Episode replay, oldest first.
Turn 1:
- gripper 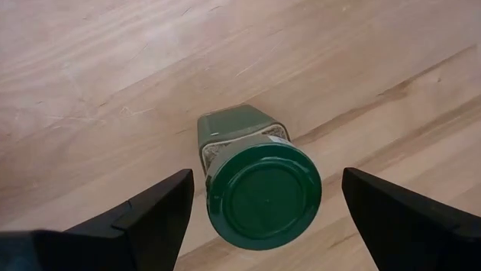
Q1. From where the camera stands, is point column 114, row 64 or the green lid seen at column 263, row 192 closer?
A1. the green lid seen at column 263, row 192

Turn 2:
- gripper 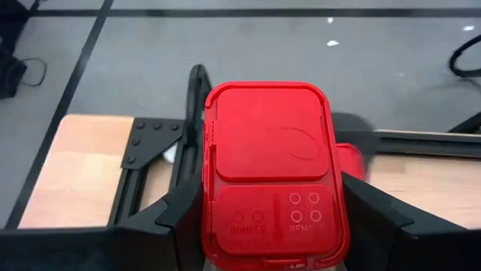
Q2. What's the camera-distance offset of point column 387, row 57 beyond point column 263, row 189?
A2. by 121.0 cm

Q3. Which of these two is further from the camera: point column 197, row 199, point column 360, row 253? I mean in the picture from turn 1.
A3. It's point column 360, row 253.

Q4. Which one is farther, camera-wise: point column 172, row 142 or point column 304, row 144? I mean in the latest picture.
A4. Point column 172, row 142, I'd say.

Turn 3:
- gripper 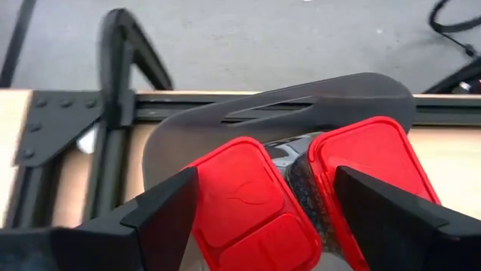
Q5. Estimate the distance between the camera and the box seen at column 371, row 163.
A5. 10.7 cm or so.

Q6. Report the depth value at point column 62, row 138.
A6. About 18.5 cm.

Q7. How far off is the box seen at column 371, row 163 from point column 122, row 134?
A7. Looks like 17.1 cm.

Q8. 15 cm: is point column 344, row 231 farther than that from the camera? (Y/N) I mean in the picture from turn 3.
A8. N

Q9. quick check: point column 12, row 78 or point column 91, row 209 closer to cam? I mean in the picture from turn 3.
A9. Closer: point column 91, row 209

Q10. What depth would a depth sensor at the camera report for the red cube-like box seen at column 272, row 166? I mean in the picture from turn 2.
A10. 8.4 cm, roughly.

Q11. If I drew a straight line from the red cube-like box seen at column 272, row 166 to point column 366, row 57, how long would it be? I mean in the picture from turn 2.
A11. My estimate is 144.4 cm.

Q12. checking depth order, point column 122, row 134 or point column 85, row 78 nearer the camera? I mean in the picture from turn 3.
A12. Pretty sure it's point column 122, row 134.

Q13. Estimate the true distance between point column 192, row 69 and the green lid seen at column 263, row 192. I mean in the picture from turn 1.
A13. Looks like 11.8 cm.

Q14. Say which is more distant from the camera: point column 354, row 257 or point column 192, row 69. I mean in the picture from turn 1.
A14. I think point column 354, row 257.

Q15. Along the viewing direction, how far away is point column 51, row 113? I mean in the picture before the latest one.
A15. Point column 51, row 113 sits about 138.8 cm away.

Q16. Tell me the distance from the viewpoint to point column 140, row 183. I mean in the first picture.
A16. Somewhere near 18.9 cm.

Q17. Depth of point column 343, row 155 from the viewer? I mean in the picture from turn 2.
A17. The depth is 17.0 cm.

